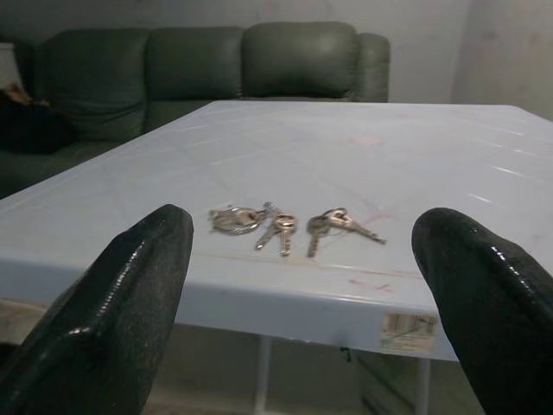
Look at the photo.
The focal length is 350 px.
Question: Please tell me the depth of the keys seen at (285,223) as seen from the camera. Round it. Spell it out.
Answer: Thirty centimetres

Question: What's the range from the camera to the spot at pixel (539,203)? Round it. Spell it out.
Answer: Thirty-five centimetres

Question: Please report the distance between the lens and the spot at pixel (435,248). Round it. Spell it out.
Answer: Nine centimetres

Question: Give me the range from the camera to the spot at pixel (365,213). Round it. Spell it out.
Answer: Thirty-three centimetres

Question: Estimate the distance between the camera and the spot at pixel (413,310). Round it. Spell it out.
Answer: Twenty-one centimetres

